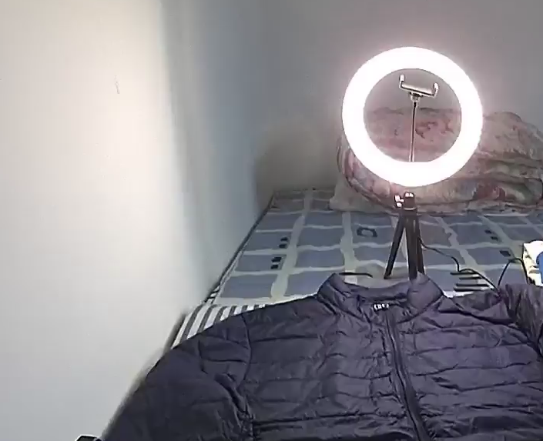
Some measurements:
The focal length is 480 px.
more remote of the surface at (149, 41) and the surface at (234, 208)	The surface at (234, 208)
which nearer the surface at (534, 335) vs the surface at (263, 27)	The surface at (534, 335)
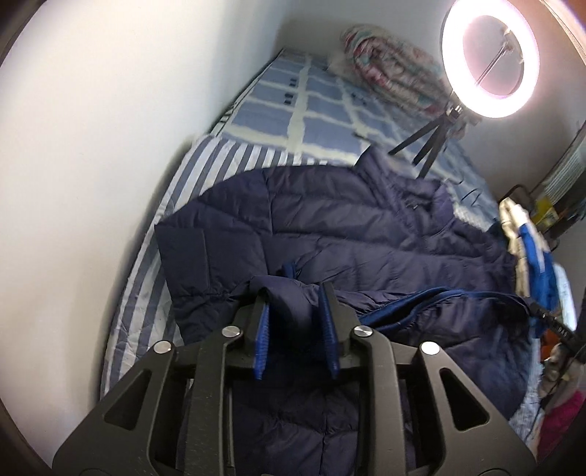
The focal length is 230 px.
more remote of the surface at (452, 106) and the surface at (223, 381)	The surface at (452, 106)
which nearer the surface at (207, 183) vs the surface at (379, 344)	The surface at (379, 344)
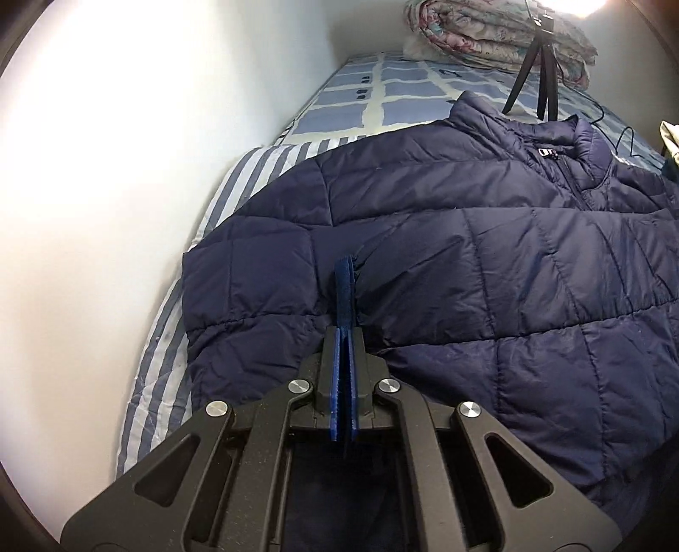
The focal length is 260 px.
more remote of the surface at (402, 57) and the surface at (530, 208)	The surface at (402, 57)
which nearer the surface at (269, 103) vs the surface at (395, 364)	The surface at (395, 364)
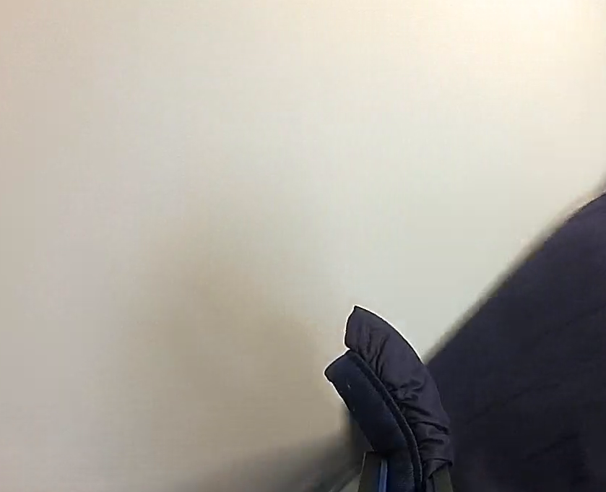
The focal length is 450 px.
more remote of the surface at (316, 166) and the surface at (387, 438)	The surface at (316, 166)
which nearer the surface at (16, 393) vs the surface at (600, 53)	The surface at (16, 393)
